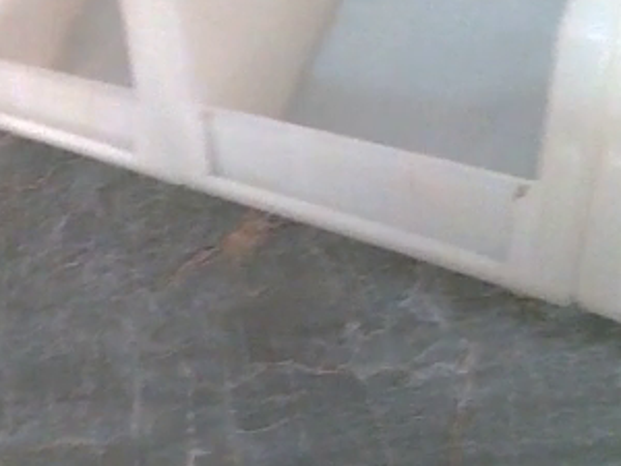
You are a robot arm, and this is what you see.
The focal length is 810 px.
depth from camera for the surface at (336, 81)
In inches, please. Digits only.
10.9
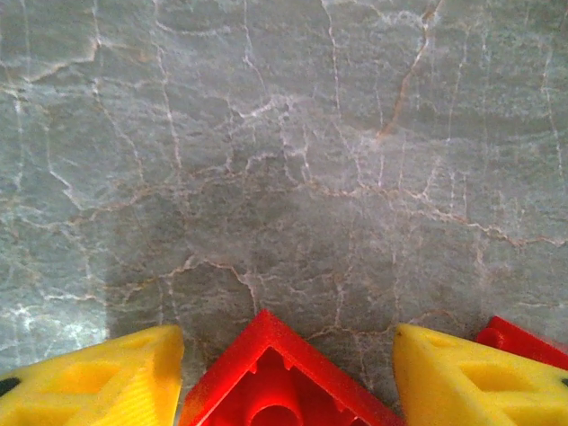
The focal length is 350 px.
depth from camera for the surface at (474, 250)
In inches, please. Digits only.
4.1
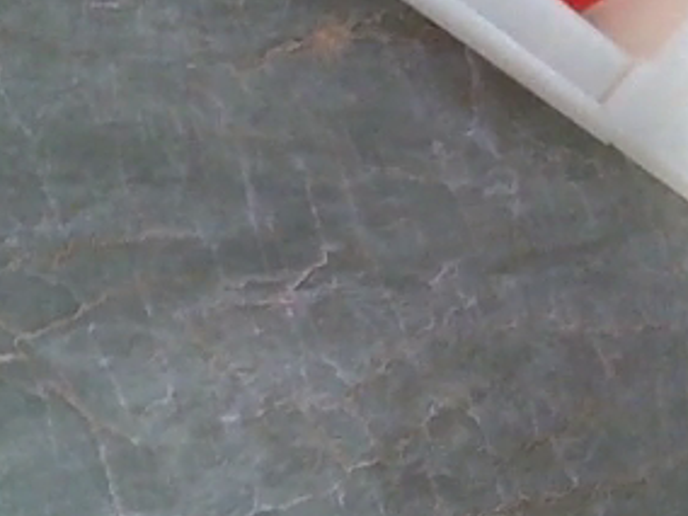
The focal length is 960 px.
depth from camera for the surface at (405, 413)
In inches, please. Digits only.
11.3
